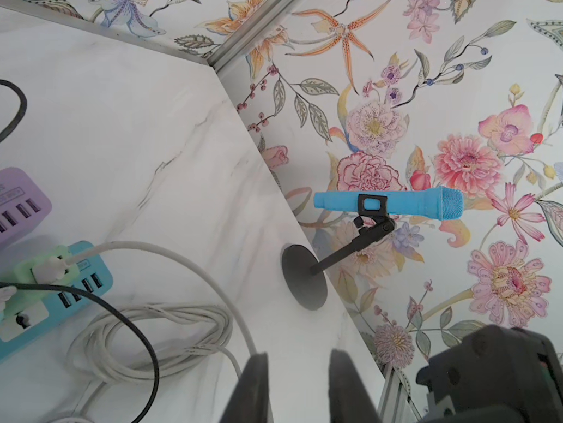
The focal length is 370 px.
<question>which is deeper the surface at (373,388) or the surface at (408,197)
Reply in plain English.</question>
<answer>The surface at (373,388), it's more distant.</answer>
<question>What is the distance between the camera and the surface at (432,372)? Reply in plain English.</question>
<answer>The depth is 15.6 centimeters.</answer>
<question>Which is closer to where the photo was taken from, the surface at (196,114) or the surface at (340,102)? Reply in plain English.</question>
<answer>Closer: the surface at (196,114)</answer>
